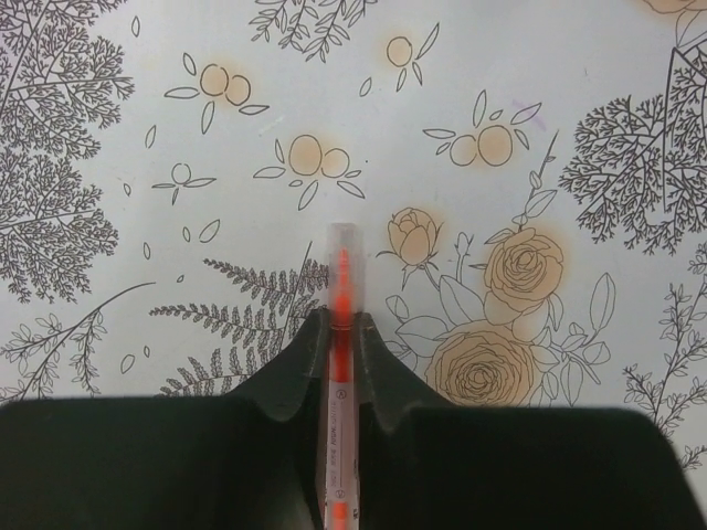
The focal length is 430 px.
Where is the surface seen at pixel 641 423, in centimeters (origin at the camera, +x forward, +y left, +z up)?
(3.3, -2.3, -1.2)

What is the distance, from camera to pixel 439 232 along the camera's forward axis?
14.5 centimetres

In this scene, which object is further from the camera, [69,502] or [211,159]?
[211,159]

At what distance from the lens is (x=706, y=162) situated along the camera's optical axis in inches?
5.41

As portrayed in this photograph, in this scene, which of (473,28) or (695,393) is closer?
(473,28)

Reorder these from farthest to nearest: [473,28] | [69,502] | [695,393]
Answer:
[695,393], [473,28], [69,502]

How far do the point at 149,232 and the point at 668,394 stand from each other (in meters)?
0.193

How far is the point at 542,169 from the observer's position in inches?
5.49

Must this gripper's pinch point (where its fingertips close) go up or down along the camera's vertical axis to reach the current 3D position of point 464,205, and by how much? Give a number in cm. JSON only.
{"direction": "up", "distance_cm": 3.9}

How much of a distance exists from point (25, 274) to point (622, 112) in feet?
0.681

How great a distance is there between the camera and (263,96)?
13.7 centimetres

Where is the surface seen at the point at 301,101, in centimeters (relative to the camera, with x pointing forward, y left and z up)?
(13.7, 1.4, 5.3)

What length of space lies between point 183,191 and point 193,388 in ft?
0.235

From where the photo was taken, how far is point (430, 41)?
0.433 ft

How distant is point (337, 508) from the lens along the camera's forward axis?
0.168 meters

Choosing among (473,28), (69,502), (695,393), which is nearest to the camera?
(69,502)

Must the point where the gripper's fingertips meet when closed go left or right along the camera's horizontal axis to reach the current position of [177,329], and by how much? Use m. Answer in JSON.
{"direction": "left", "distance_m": 0.059}

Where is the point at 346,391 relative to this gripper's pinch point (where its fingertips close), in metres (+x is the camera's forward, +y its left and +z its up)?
(0.007, -0.002, -0.026)

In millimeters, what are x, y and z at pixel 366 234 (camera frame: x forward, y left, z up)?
(146, -7, 11)

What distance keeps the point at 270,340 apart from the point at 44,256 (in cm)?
8.4

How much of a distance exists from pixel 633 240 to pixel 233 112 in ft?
0.454

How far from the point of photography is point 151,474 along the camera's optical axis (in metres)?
0.030

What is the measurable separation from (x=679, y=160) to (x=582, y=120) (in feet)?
0.114

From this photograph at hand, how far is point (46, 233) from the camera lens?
0.148 m

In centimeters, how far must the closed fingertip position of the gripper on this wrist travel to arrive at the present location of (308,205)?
4.1

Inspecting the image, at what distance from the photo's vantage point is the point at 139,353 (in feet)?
0.517
